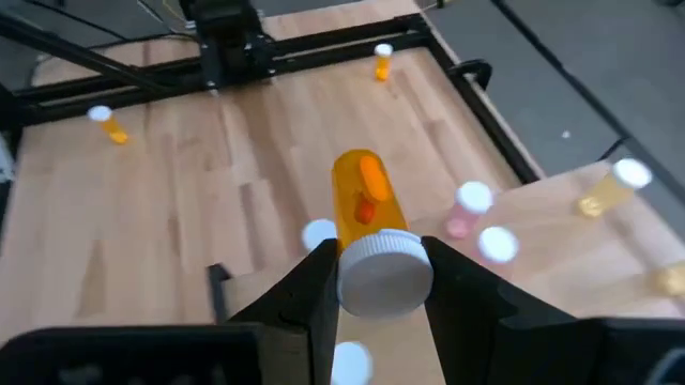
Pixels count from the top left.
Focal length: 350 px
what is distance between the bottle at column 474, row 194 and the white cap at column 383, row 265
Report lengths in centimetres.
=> 20.2 cm
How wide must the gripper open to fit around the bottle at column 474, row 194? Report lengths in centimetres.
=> 2.3 cm
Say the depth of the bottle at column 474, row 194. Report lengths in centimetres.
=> 26.8 cm
